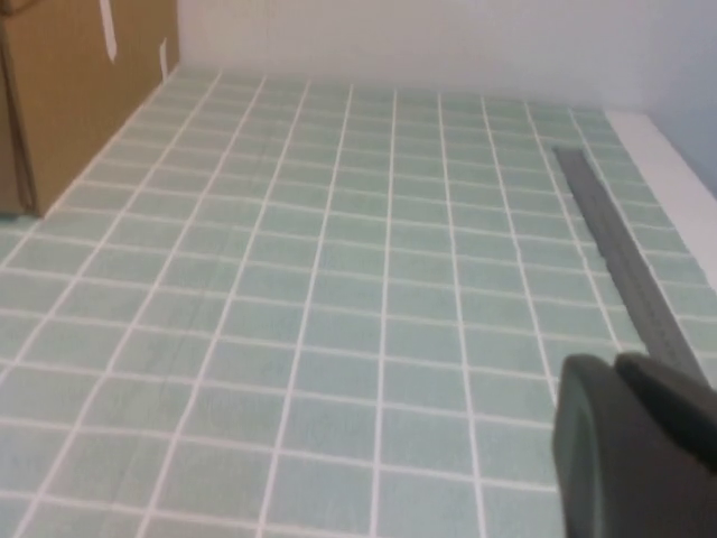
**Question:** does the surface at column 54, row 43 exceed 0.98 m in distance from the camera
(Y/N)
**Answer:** N

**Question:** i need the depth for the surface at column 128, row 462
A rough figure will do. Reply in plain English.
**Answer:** Approximately 0.31 m.

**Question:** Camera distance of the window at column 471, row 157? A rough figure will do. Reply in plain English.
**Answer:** I can't spot any window.

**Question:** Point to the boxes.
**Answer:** column 67, row 91

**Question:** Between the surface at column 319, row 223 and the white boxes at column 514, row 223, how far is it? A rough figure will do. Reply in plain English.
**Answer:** I don't see any white boxes in this image.

